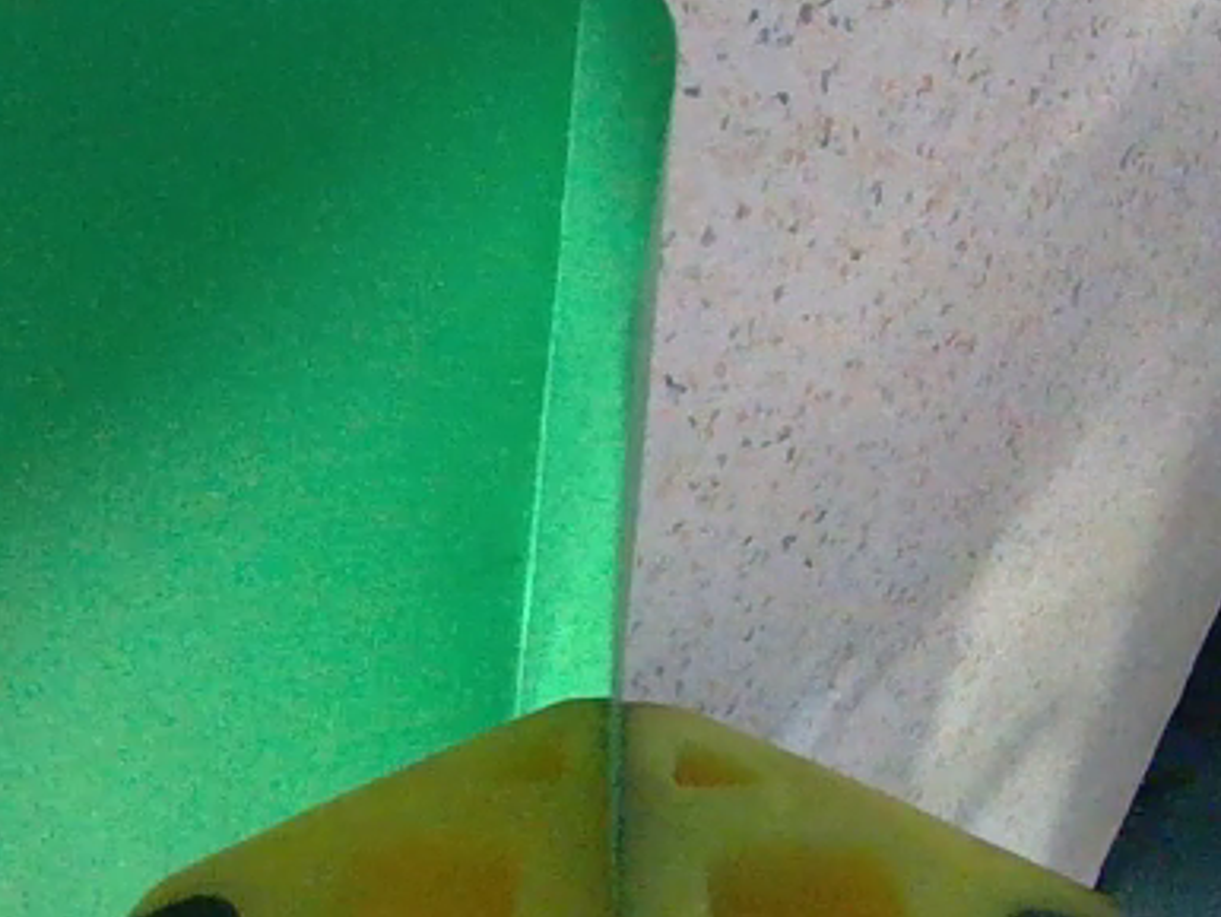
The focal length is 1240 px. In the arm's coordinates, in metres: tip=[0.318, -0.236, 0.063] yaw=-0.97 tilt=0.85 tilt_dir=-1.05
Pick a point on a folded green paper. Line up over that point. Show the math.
Folded green paper: pixel (65, 452)
Where the gripper would land: (277, 524)
Offset right in the picture ≈ -0.016 m
Offset up in the picture ≈ 0.016 m
Picture right, in the arm's axes = (cos(yaw), sin(yaw)) = (cos(-0.97), sin(-0.97)) = (0.565, -0.825)
Picture up, in the arm's axes = (-sin(yaw), cos(yaw)) = (0.825, 0.565)
Move = offset right * picture right + offset up * picture up = -0.016 * (0.565, -0.825) + 0.016 * (0.825, 0.565) = (0.004, 0.022) m
New position = tip + move = (0.318, -0.236) + (0.004, 0.022) = (0.322, -0.214) m
Length of the move = sqrt(0.004^2 + 0.022^2) = 0.022 m
Lined up before the move (within 0.02 m)? 0.022 >= 0.02, so no
